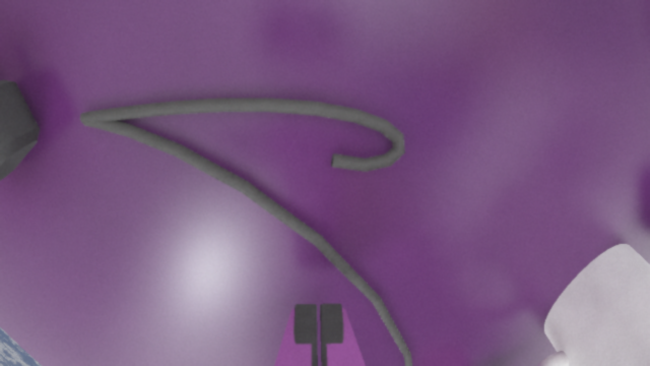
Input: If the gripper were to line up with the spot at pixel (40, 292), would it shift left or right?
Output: left
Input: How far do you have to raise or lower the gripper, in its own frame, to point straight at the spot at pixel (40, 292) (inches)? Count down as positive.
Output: 0.7
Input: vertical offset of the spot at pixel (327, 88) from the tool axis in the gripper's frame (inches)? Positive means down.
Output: -2.6
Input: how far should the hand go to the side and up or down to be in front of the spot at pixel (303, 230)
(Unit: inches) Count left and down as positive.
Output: [0.2, -1.0]
